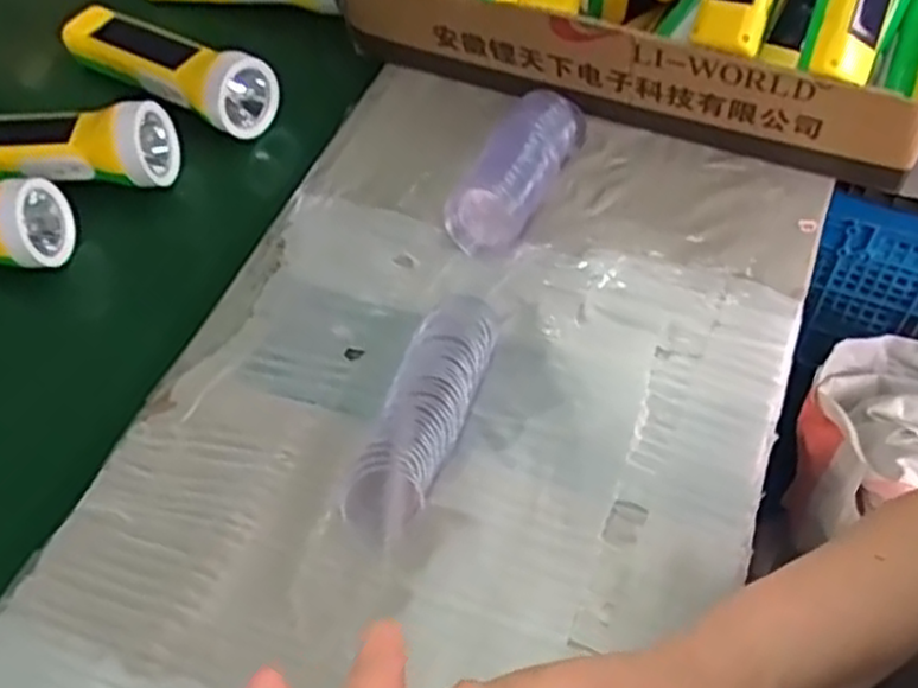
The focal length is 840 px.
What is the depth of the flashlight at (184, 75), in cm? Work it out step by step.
Edges: (73, 15), (277, 115)
True size ≈ 16.1 cm
Apparent size = √((277 − 73)² + (115 − 15)²) = 227 px
Depth = focal length × true size ÷ apparent size = 840 × 16.1 ÷ 227 = 59.6 cm
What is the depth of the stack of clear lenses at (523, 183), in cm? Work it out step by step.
Edges: (562, 96), (463, 251)
True size ≈ 11.9 cm
Apparent size = √((562 − 463)² + (251 − 96)²) = 184 px
Depth = focal length × true size ÷ apparent size = 840 × 11.9 ÷ 184 = 54.3 cm
